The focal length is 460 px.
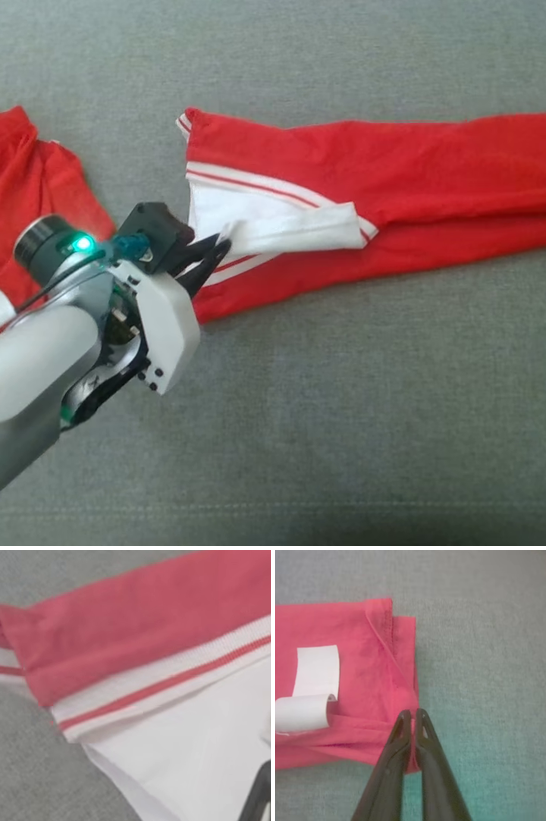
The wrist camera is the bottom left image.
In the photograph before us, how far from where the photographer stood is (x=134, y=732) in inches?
6.68

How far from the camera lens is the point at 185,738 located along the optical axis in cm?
15.8

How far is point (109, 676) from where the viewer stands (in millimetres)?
181

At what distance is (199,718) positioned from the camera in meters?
0.16

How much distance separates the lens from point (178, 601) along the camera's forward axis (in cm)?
18.4

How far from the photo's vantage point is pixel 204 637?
176 millimetres

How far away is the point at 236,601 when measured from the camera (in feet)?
0.58

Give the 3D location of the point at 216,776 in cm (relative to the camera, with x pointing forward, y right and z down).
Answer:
(14.4, 2.4, 2.9)

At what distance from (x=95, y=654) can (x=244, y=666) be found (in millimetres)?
54

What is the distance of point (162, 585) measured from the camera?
7.41 inches

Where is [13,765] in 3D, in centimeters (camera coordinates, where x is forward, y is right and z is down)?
(20.0, -4.6, 3.2)

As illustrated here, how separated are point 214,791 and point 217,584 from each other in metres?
0.08

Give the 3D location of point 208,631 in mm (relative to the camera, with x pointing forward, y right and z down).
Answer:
(176, 27, -21)

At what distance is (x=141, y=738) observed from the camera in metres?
0.17

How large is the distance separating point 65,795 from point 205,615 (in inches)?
3.36
